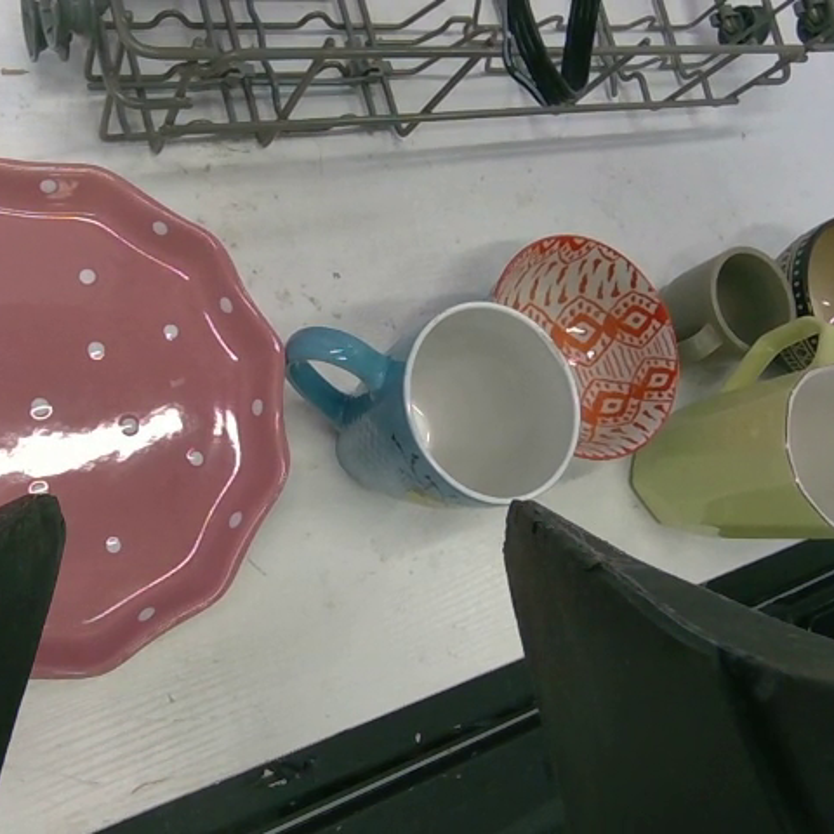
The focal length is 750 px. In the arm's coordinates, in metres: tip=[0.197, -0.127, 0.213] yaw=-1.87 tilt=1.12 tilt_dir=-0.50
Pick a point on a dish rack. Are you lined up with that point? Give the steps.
Dish rack: pixel (211, 68)
Spot straight below the gripper: (149, 541)
Gap right in the image ≈ 0.025 m
Gap up in the image ≈ 0.237 m
Image right, in the arm's axes = (cos(yaw), sin(yaw)) = (cos(-1.87), sin(-1.87)) = (-0.295, -0.956)
Image up, in the arm's axes = (-sin(yaw), cos(yaw)) = (0.956, -0.295)
Move = gap right × image right + gap up × image up = 0.025 × (-0.295, -0.956) + 0.237 × (0.956, -0.295) = (0.219, -0.094) m
New position = tip + move = (0.197, -0.127) + (0.219, -0.094) = (0.416, -0.221) m
Distance to move = √(0.219² + (-0.094)²) = 0.238 m
Lined up (within 0.02 m)? 0.238 ≥ 0.02, so no
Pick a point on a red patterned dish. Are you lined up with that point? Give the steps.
Red patterned dish: pixel (0, 339)
Spot straight below the gripper: (149, 541)
Gap right in the image ≈ -0.060 m
Gap up in the image ≈ 0.076 m
Image right, in the arm's axes = (cos(yaw), sin(yaw)) = (cos(-1.87), sin(-1.87)) = (-0.295, -0.956)
Image up, in the arm's axes = (-sin(yaw), cos(yaw)) = (0.956, -0.295)
Move = gap right × image right + gap up × image up = -0.060 × (-0.295, -0.956) + 0.076 × (0.956, -0.295) = (0.090, 0.035) m
New position = tip + move = (0.197, -0.127) + (0.090, 0.035) = (0.287, -0.092) m
Distance to move = √(0.090² + 0.035²) = 0.097 m
Lined up (within 0.02 m)? 0.097 ≥ 0.02, so no
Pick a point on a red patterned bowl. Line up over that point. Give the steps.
Red patterned bowl: pixel (569, 282)
Spot straight below the gripper: (149, 541)
Gap right in the image ≈ 0.229 m
Gap up in the image ≈ 0.148 m
Image right, in the arm's axes = (cos(yaw), sin(yaw)) = (cos(-1.87), sin(-1.87)) = (-0.295, -0.956)
Image up, in the arm's axes = (-sin(yaw), cos(yaw)) = (0.956, -0.295)
Move = gap right × image right + gap up × image up = 0.229 × (-0.295, -0.956) + 0.148 × (0.956, -0.295) = (0.074, -0.263) m
New position = tip + move = (0.197, -0.127) + (0.074, -0.263) = (0.271, -0.390) m
Distance to move = √(0.074² + (-0.263)²) = 0.273 m
Already lined up (within 0.02 m)? 0.273 ≥ 0.02, so no
